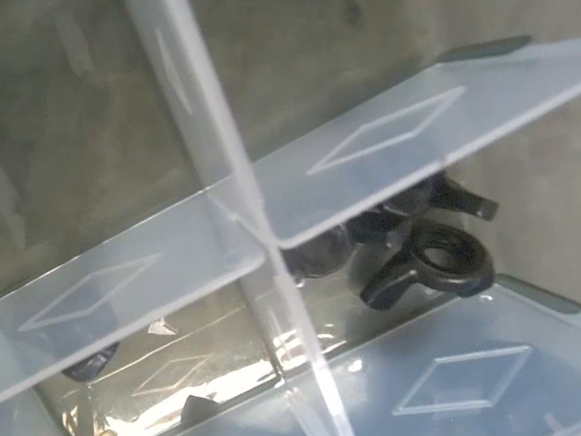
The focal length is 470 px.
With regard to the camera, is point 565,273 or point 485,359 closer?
point 485,359

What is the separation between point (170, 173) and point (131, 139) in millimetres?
14

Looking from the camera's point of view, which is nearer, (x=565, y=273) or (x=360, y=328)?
(x=360, y=328)

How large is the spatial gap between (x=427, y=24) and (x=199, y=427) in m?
0.129

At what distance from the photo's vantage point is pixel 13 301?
0.109 meters

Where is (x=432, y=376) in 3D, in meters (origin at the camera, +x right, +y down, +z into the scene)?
(0.037, 0.042, 0.147)

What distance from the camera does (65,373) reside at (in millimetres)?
129

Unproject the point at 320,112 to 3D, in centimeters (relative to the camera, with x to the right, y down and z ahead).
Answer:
(0.6, -2.7, 14.3)

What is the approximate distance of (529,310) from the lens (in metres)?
0.161

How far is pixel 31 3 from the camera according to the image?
0.356 feet

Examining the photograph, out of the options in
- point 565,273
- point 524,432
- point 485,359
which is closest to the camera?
point 524,432

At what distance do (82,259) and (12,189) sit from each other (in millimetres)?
27

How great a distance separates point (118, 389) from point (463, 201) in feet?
0.374

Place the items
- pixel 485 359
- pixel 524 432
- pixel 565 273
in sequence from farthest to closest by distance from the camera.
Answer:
1. pixel 565 273
2. pixel 485 359
3. pixel 524 432

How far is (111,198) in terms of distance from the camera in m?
0.126

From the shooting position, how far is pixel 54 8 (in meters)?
0.111

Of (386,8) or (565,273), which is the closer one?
(386,8)

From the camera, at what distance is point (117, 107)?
0.122 m

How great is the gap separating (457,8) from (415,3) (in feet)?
0.041

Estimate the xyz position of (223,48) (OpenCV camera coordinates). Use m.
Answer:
(-0.019, -0.042, 0.129)

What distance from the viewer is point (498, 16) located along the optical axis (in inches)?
6.17

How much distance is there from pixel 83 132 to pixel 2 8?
35 mm

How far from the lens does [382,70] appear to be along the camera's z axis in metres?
0.146
